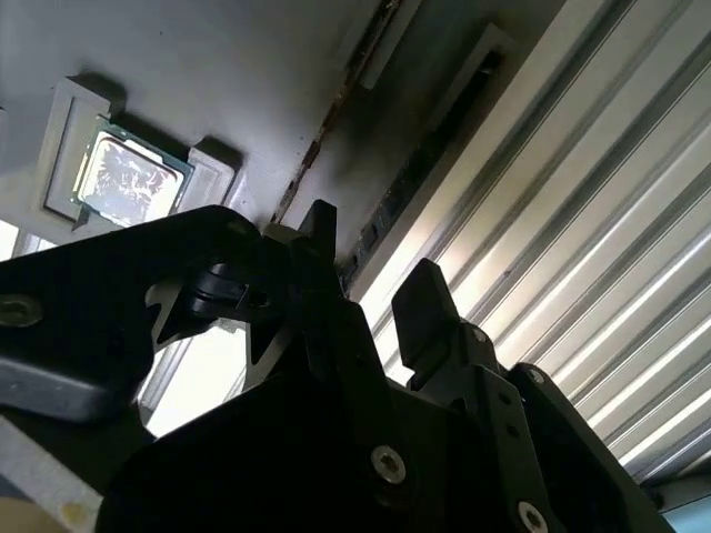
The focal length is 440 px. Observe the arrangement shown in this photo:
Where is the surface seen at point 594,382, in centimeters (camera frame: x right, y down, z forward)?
(12.9, 6.3, 23.3)

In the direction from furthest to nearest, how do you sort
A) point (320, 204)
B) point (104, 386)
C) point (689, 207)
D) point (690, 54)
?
point (689, 207) → point (690, 54) → point (320, 204) → point (104, 386)

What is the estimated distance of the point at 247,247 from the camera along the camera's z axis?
4.04 inches

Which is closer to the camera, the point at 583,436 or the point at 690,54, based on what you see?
the point at 583,436

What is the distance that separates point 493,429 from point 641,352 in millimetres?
191

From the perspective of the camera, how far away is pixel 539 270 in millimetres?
202

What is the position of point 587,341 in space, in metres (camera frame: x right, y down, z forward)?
(0.118, 0.038, 0.221)

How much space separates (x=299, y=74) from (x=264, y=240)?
0.077 meters

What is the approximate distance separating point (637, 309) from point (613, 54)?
0.392ft

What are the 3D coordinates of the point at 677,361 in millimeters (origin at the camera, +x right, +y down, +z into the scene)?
(169, 50, 228)

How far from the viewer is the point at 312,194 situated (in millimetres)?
174

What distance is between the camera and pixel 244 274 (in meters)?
0.096

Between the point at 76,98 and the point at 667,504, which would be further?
the point at 667,504

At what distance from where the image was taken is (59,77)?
155mm

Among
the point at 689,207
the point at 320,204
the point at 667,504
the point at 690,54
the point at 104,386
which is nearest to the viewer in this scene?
the point at 104,386

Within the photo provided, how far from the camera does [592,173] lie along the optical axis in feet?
0.597

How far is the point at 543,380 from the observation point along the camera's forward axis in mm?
110

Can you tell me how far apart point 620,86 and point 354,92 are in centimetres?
10.2

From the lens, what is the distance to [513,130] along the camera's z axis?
0.174 metres

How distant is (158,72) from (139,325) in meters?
0.120

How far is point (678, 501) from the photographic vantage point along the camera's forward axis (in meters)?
0.248

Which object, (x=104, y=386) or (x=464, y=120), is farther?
(x=464, y=120)

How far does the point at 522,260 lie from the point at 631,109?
0.240 ft
